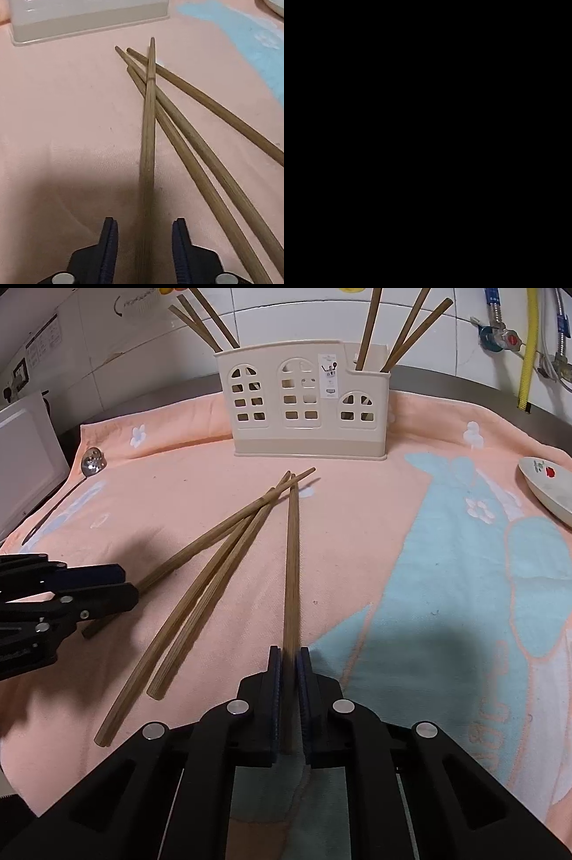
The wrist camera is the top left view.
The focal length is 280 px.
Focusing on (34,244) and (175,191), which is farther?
(175,191)

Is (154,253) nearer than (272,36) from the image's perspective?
Yes

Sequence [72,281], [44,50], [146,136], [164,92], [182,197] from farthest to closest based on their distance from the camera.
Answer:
[44,50] > [164,92] > [146,136] > [182,197] > [72,281]

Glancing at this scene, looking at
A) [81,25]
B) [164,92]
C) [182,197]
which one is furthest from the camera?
[81,25]

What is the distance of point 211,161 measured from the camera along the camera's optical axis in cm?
16.8

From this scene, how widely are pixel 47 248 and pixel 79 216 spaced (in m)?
0.024

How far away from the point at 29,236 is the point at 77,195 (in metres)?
0.034

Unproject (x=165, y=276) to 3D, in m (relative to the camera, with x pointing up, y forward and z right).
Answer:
(-0.062, 0.119, 0.011)

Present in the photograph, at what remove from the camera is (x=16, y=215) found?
0.441 ft

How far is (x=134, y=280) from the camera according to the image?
0.384 feet

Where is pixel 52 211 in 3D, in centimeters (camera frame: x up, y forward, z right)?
(-3.6, 13.8, -4.7)

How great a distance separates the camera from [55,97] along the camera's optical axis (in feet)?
0.666

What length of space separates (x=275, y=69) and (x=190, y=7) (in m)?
0.172

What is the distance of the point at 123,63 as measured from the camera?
243 millimetres

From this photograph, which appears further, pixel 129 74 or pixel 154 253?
pixel 129 74

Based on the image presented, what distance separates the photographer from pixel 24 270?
0.376 feet

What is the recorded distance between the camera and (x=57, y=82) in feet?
0.709

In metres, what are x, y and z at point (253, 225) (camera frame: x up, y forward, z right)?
(-0.045, 0.140, 0.061)

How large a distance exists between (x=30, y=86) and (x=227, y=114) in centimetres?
15.5

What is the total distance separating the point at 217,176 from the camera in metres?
0.163

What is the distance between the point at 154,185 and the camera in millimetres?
153

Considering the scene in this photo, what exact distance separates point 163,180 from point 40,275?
84 millimetres

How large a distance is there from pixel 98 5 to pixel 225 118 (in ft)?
0.590
